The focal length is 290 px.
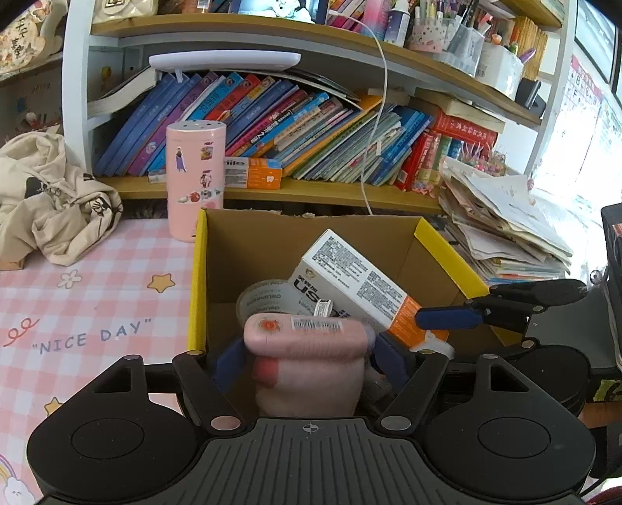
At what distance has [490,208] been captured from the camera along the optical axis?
392 mm

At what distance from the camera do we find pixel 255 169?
1.485 ft

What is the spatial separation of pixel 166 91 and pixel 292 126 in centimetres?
23.4

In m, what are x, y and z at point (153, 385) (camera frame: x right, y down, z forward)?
(-0.054, 0.040, 0.083)

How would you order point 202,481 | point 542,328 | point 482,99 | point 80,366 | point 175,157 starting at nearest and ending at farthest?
point 202,481
point 542,328
point 80,366
point 175,157
point 482,99

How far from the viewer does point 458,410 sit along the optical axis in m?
0.061

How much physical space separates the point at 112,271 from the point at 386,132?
0.523m

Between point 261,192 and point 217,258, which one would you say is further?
point 261,192

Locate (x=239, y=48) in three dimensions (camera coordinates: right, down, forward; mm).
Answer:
(-133, -403, 409)

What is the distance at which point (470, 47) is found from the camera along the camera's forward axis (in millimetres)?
338

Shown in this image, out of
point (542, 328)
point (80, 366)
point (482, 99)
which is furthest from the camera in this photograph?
point (482, 99)

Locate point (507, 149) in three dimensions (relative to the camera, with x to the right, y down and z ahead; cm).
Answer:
(51.3, -31.2, 58.9)

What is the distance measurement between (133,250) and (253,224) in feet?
0.715

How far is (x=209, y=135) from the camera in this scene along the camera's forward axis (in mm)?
311

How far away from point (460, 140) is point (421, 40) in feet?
0.862

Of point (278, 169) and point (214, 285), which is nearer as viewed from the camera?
point (214, 285)

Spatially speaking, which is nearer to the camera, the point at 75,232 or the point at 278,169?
the point at 75,232

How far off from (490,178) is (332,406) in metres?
0.632

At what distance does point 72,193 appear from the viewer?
0.306 m

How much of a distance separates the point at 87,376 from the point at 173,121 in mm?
411

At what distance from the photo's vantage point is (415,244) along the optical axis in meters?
0.318

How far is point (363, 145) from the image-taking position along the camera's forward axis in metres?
0.520

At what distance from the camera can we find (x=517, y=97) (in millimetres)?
430
